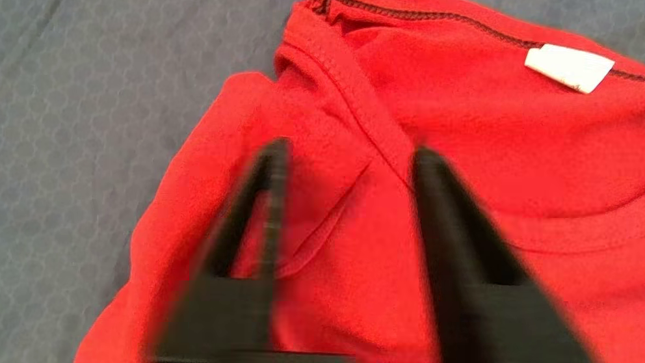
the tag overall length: 30 mm
